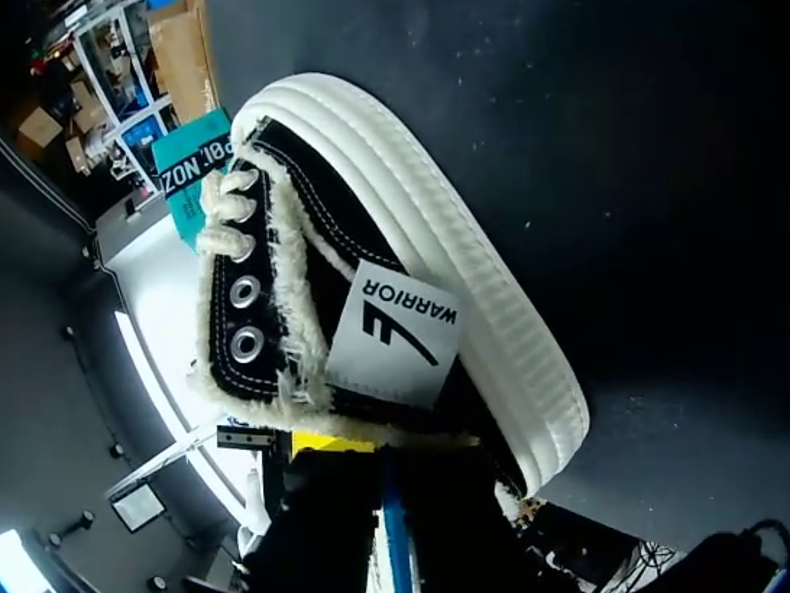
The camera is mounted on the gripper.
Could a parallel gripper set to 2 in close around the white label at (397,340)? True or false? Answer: True
